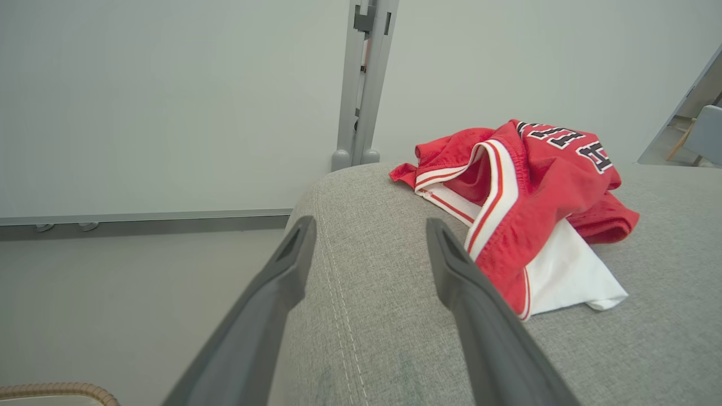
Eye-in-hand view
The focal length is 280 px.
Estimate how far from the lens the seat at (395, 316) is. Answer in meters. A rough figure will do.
0.17 meters
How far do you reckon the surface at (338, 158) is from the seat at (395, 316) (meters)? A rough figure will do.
0.48 meters
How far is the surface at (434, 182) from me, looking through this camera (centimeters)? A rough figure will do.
26 centimeters
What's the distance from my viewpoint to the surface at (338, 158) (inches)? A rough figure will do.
24 inches
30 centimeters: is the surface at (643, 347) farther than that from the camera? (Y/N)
N
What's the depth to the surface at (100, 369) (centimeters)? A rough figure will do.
40 centimeters
